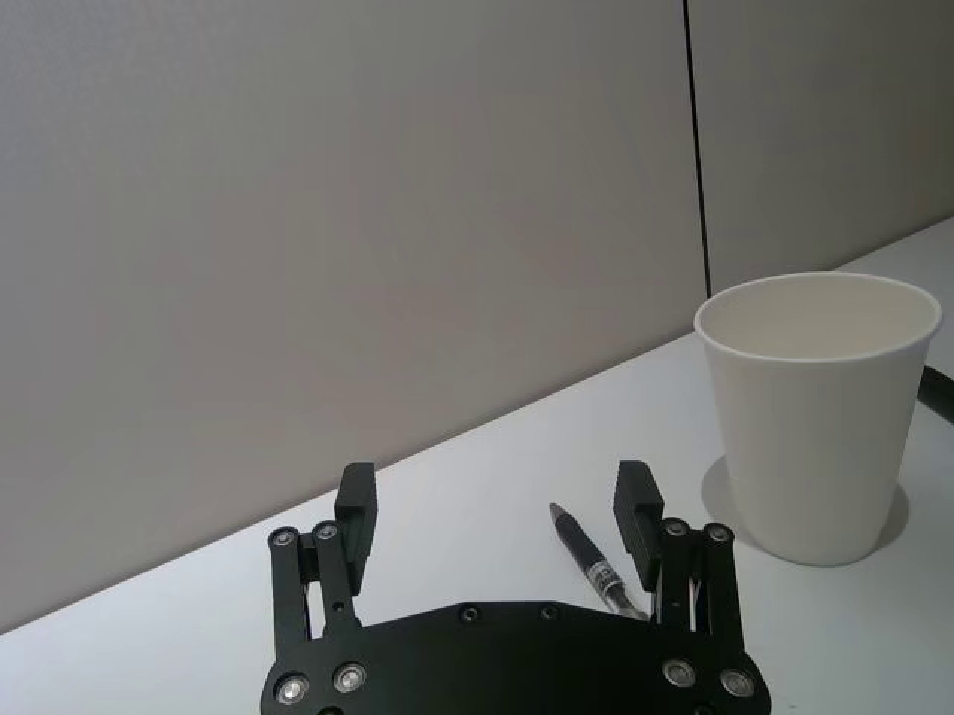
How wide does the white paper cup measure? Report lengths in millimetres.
78 mm

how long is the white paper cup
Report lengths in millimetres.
126 mm

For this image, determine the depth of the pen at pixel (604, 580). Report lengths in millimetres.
270 mm

